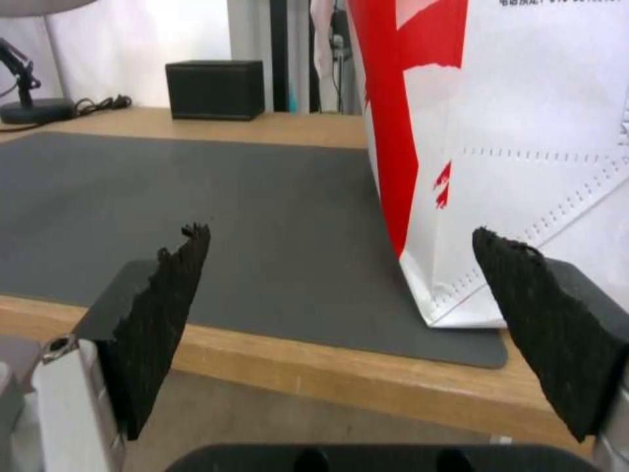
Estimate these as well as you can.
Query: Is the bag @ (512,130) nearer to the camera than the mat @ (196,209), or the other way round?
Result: The bag
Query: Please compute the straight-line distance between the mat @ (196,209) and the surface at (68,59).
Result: 34.0 inches
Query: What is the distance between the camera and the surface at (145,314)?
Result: 3.4 inches
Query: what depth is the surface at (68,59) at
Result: 36.3 inches
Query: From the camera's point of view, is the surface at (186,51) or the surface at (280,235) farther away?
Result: The surface at (186,51)
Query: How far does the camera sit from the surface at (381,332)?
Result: 9.1 inches
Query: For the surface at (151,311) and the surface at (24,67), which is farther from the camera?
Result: The surface at (24,67)
